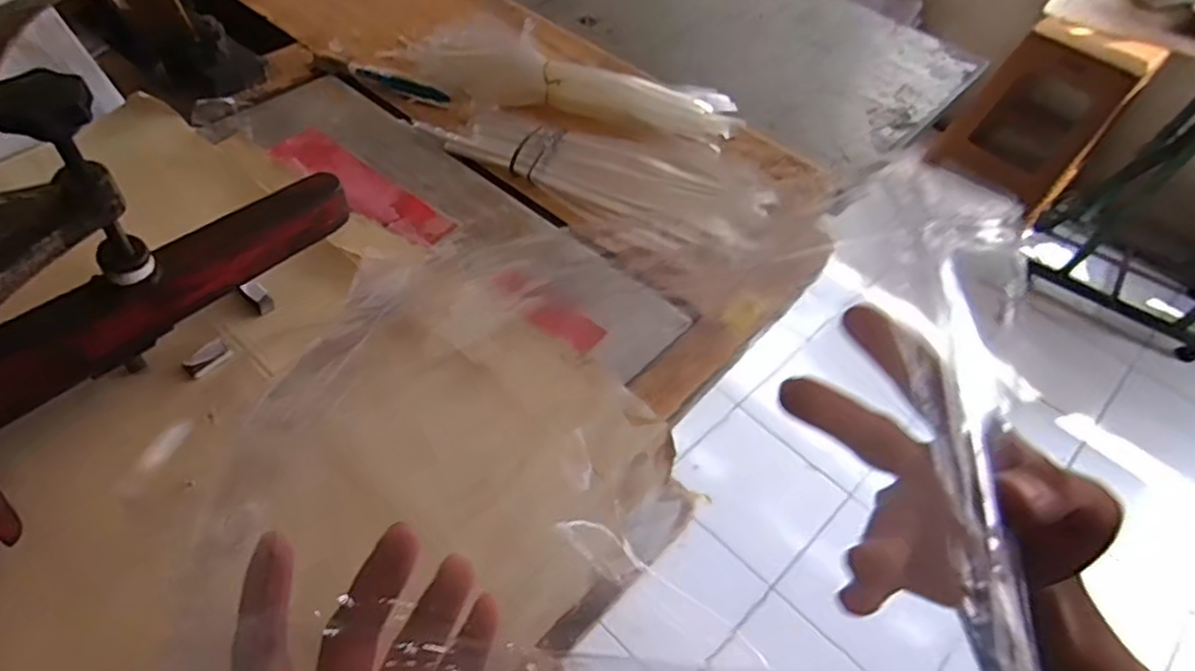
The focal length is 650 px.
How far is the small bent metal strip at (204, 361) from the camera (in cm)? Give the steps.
Edge pixels: (186, 373), (228, 343)
True size ≈ 3.0 cm
Size in the image = √((228 − 186)² + (373 − 343)²) = 52 px
Distance from the camera = focal length × true size / size in the image = 650 × 3.0 / 52 = 37.5 cm
